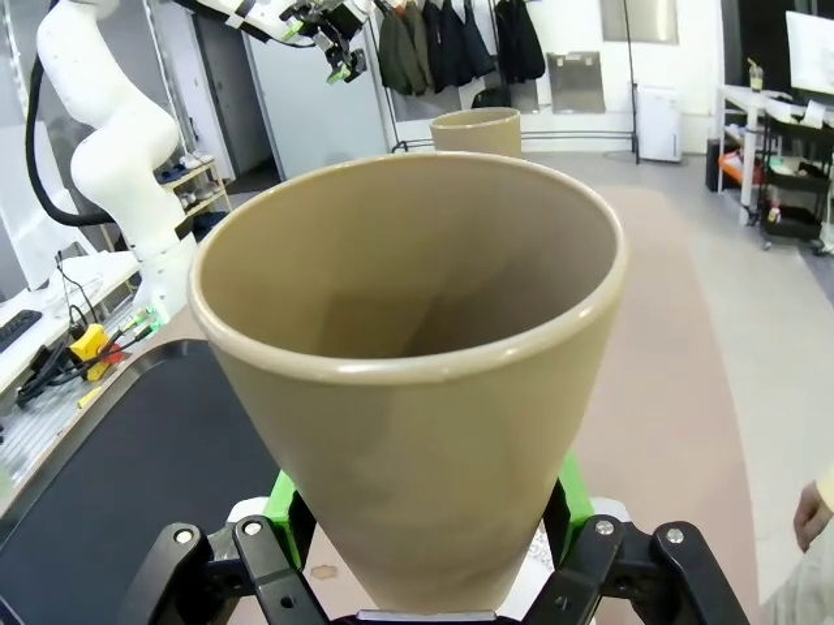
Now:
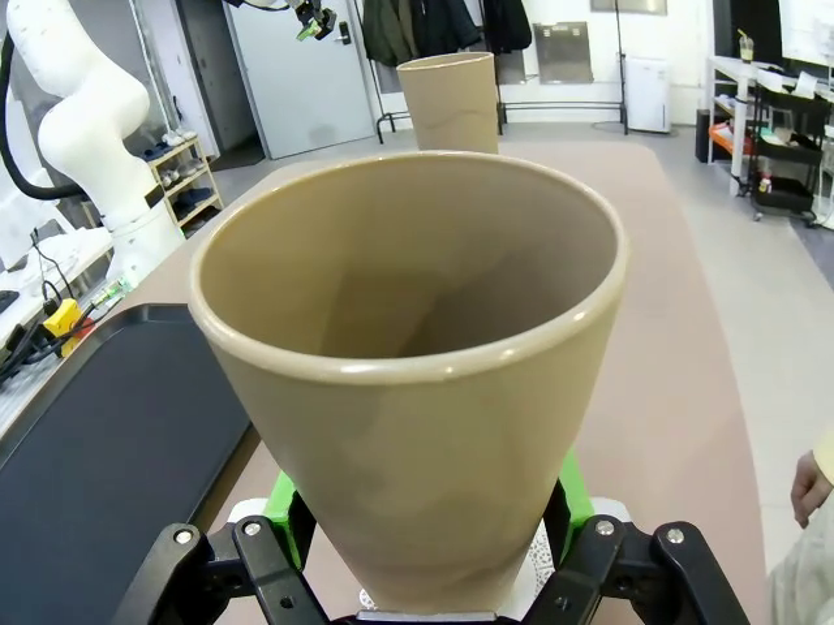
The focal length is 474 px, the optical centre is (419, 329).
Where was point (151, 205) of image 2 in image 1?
[181, 237]
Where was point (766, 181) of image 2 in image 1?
[775, 210]
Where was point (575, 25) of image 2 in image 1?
[587, 54]
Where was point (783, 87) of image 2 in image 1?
[792, 117]
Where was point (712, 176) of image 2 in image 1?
[721, 205]
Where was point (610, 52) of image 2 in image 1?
[622, 82]
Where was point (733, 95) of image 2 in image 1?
[742, 125]
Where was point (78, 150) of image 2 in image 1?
[111, 181]
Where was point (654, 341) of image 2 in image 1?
[664, 388]
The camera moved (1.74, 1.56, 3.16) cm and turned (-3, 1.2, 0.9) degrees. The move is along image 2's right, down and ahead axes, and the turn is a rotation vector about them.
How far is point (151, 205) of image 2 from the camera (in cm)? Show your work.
In image 1: (181, 237)
Lens distortion: too large to triangulate
Depth ≈ 64.9 cm
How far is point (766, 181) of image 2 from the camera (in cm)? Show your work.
In image 1: (775, 210)
Lens distortion: too large to triangulate
Depth ≈ 190.6 cm
